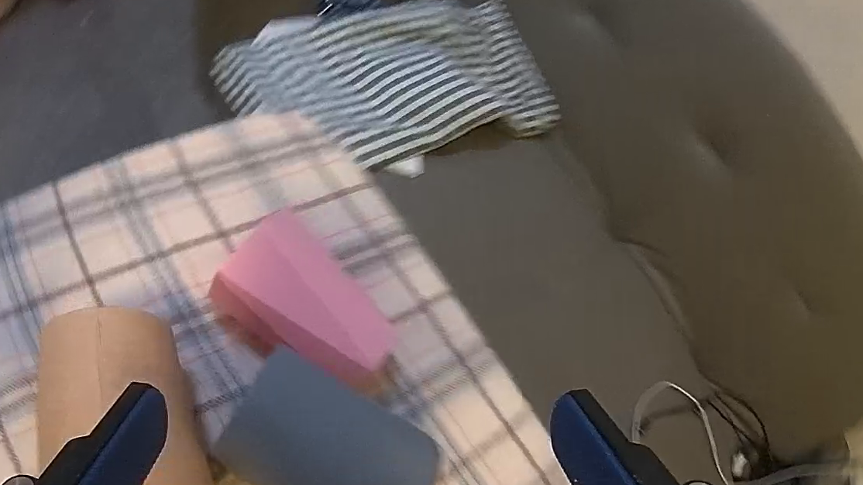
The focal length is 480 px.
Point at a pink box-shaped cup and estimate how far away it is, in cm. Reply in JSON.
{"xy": [281, 287], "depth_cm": 24.2}
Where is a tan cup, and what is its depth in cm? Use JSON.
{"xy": [100, 349], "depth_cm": 18.0}
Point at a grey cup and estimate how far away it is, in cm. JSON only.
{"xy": [354, 469], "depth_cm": 19.8}
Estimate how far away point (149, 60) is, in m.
1.038
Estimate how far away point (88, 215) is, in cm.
28.1
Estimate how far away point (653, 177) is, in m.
0.686
